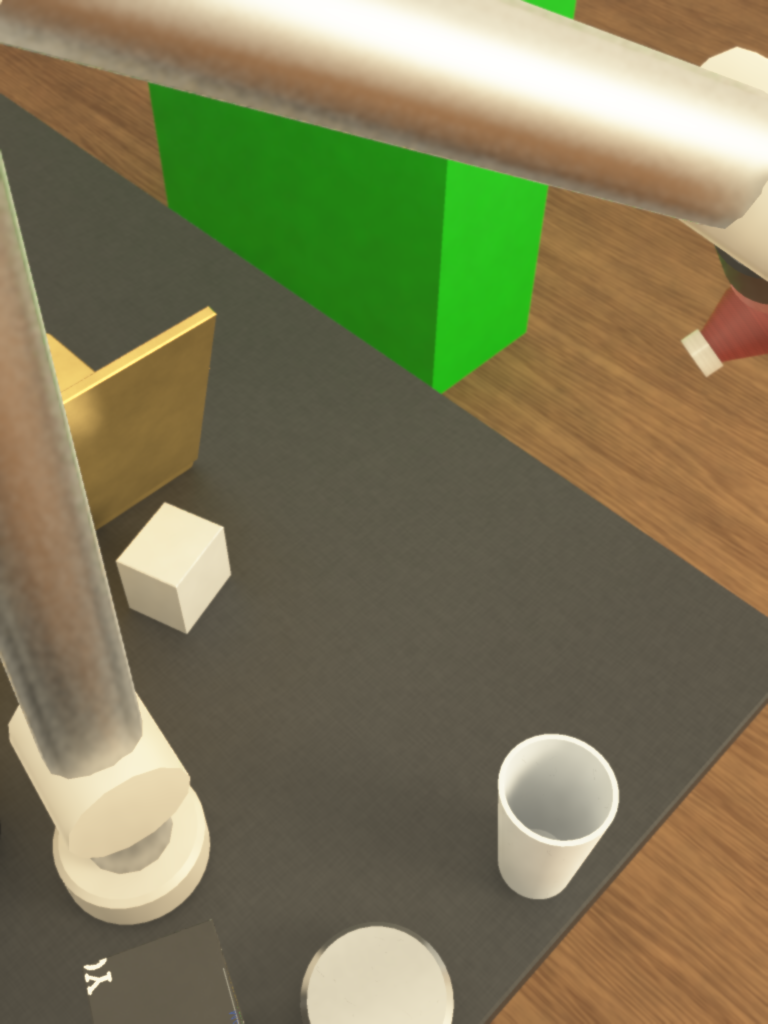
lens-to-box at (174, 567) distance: 75.4cm
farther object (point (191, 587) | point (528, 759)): Point (191, 587)
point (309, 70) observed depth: 30.8cm
